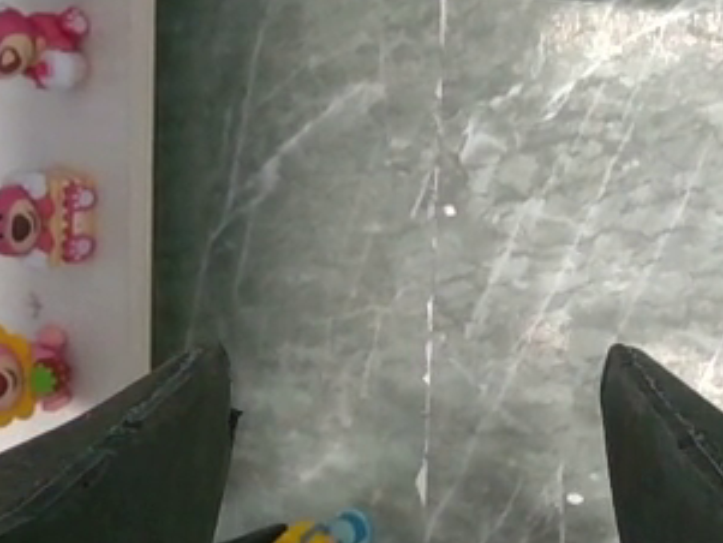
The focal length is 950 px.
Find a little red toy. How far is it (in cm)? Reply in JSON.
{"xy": [6, 42], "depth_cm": 45.9}
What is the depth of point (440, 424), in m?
0.47
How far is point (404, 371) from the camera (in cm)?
47.4
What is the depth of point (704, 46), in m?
0.36
